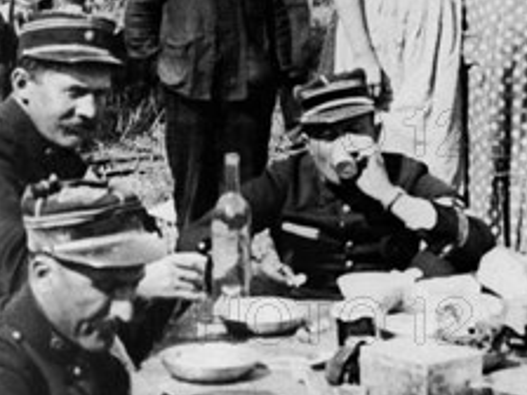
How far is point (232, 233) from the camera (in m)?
3.879
